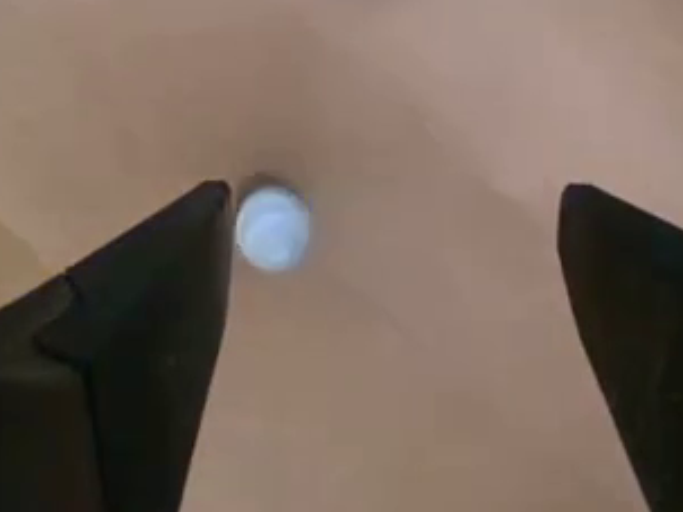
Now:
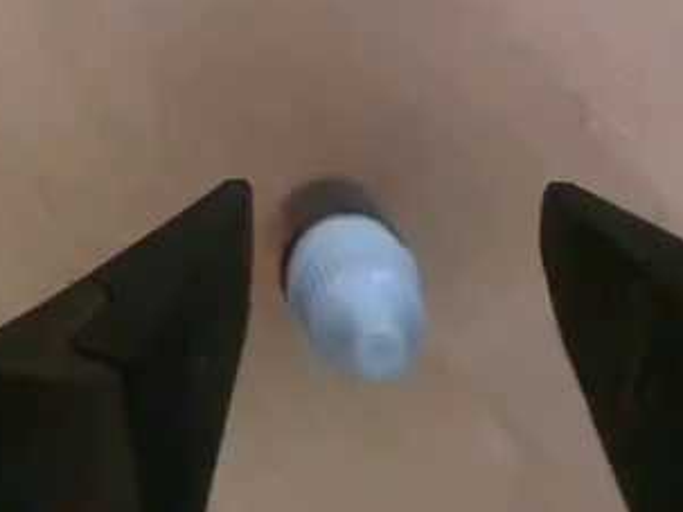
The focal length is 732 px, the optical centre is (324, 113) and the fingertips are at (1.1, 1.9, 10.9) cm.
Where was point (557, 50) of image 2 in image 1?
[401, 80]
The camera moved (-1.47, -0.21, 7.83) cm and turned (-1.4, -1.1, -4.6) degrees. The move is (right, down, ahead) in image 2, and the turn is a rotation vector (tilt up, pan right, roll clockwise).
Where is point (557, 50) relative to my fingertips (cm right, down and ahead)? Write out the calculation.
Match in image 1: (401, 80)
Lens distortion: small
Without the rotation = (401, 80) rotated by (1.4, 1.1, 4.6) degrees = (418, 69)
Parallax in x = 418 - 557 = -139 px
Pixels from centre = 418 - 324 = 94 px
Depth = (focal length * move right - pixels from centre * move ahead) / parallax = (732 * (-1.47) - 94 * 7.83) / (-139) = (-1076.04 - 736.02) / (-139) = -1812.06 / (-139) = 13.0 cm
Right of the camera = (x - centre x) * depth / focal length = (557 - 324) * 13.0 / 732 = 4.1 cm
Down from the camera = (y - centre y) * depth / focal length = (50 - 113) * 13.0 / 732 = -1.1 cm
Offset = (right, down, depth) - fingertips = (4.1, -1.1, 13.0) - (1.1, 1.9, 10.9) = (3.0, -3.0, 2.1) cm
Between the fingers? no
